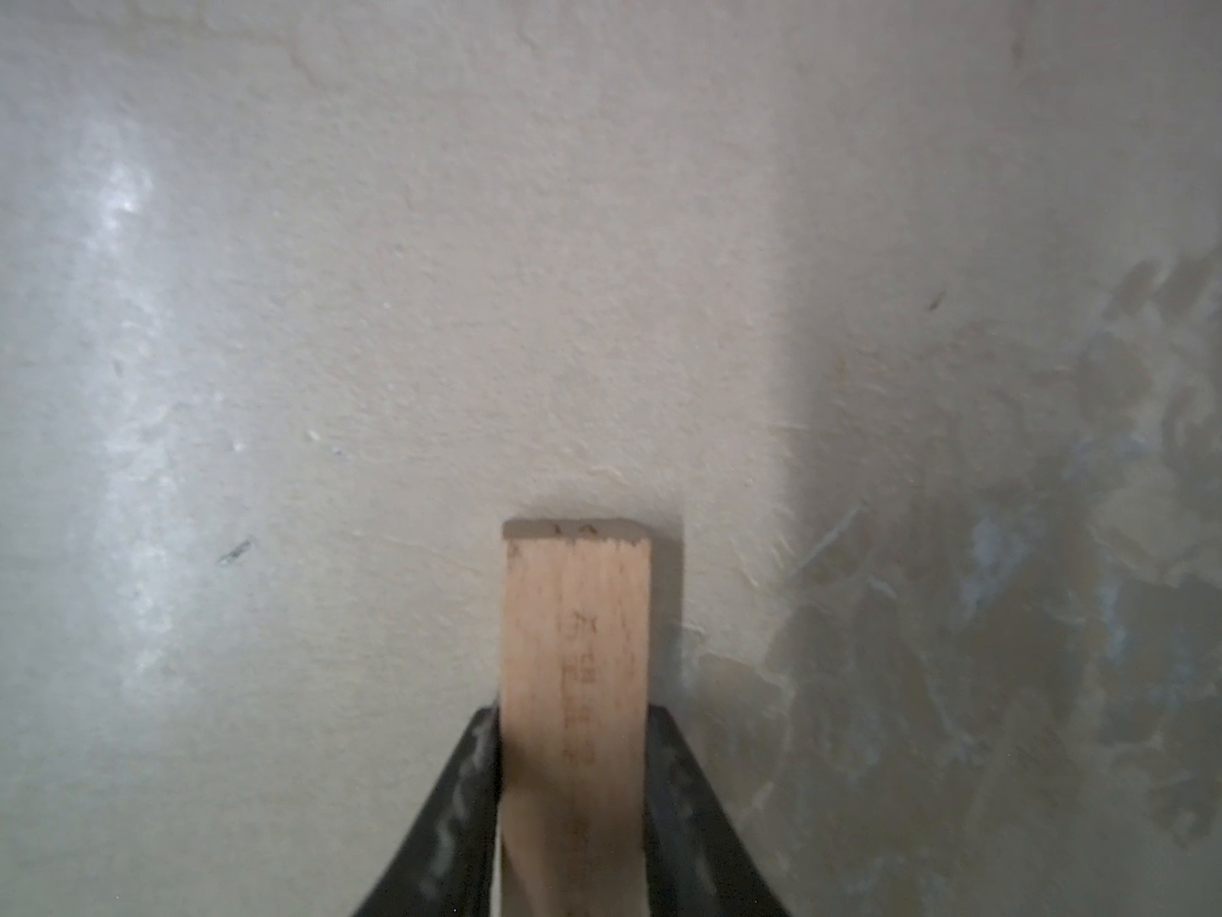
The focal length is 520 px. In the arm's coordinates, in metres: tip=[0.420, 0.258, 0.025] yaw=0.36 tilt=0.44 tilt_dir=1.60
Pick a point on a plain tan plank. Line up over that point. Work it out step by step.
Plain tan plank: at (577, 587)
Where the gripper would land: (565, 746)
Offset right in the picture ~ 0.000 m
Offset up in the picture ~ 0.030 m
Picture right, in the arm's axes = (cos(yaw), sin(yaw)) = (cos(0.36), sin(0.36)) = (0.936, 0.352)
Picture up, in the arm's axes = (-sin(yaw), cos(yaw)) = (-0.352, 0.936)
Move = offset right * picture right + offset up * picture up = 0.000 * (0.936, 0.352) + 0.030 * (-0.352, 0.936) = (-0.011, 0.028) m
New position = tip + move = (0.420, 0.258) + (-0.011, 0.028) = (0.409, 0.286) m
Length of the move = sqrt((-0.011)**2 + 0.028**2) = 0.030 m
Lined up before moving (within 0.02 m)? 0.030 >= 0.02, so no
